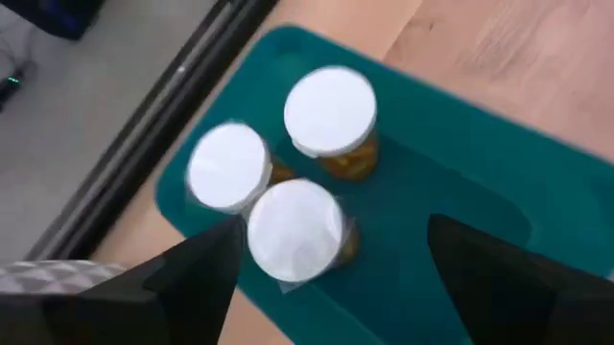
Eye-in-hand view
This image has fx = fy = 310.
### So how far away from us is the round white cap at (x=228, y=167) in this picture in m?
approx. 0.153 m

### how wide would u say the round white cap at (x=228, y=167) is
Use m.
approx. 0.043 m

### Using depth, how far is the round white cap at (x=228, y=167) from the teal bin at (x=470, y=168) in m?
approx. 0.133 m

